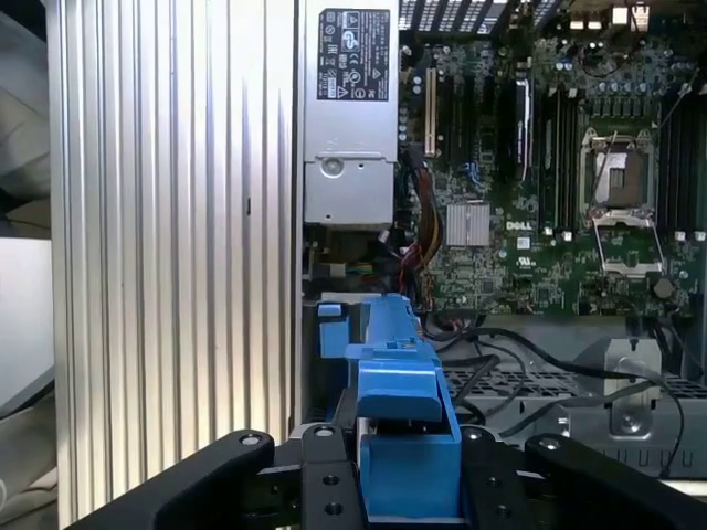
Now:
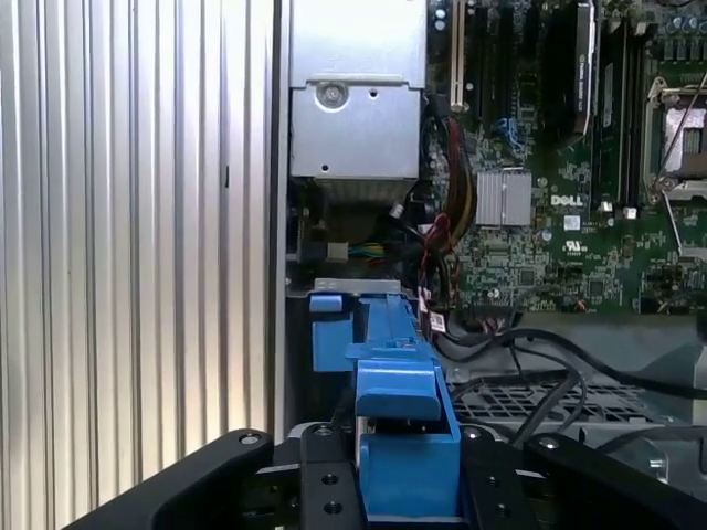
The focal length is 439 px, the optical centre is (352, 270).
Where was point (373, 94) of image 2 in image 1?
[361, 165]
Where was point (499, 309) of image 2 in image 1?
[466, 312]
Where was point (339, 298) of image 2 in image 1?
[339, 306]
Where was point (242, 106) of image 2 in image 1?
[260, 152]
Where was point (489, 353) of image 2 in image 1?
[457, 347]
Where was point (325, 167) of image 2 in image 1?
[328, 216]
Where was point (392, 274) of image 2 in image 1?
[380, 286]
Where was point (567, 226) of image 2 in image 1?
[519, 246]
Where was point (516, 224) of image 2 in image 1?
[478, 245]
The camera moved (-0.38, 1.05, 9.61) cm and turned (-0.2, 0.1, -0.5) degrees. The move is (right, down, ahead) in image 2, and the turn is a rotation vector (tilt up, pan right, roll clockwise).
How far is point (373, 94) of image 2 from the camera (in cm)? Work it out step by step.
Match in image 1: (361, 165)
Lens distortion: small
Without the rotation = (361, 165) rotated by (0.2, -0.1, 0.5) degrees = (361, 163)
Shift in y = 163 - 94 = 69 px
Pixels from centre = 163 - 270 = -107 px
Depth = (focal length · move down - pixels from centre · move ahead) / shift = (439 · 1.05 - (-107) · 9.61) / 69 = (460.95 - (-1028.27)) / 69 = 1489.22 / 69 = 21.6 cm
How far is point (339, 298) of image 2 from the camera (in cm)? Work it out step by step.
Match in image 1: (339, 306)
Lens distortion: small
Without the rotation = (339, 306) rotated by (0.2, -0.1, 0.5) degrees = (338, 304)
Shift in y = 304 - 298 = 6 px, too small to triangulate
Depth by eye ≈ 22.3 cm
